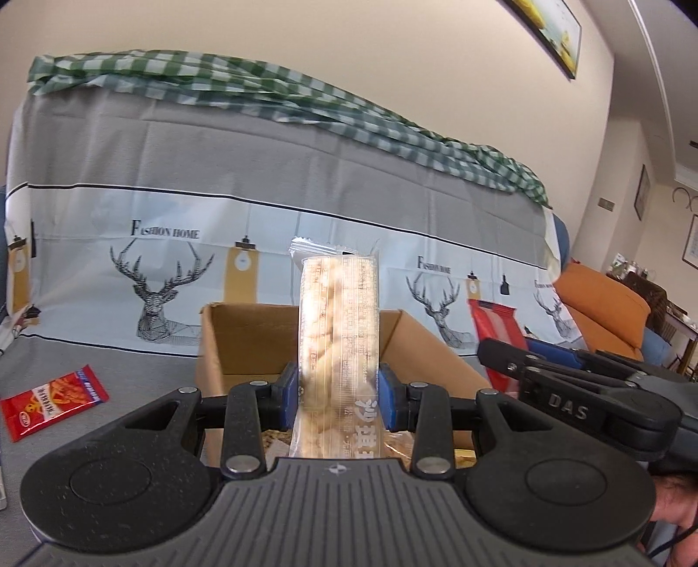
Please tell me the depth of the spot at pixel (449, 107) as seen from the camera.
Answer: 86.3 cm
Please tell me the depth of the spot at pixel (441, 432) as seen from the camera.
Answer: 7.2 cm
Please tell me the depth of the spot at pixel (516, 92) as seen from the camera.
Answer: 94.9 cm
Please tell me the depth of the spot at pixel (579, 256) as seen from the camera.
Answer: 227.6 cm
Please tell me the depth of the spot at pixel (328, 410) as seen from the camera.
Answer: 13.7 cm
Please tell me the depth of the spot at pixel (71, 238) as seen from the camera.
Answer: 40.4 cm
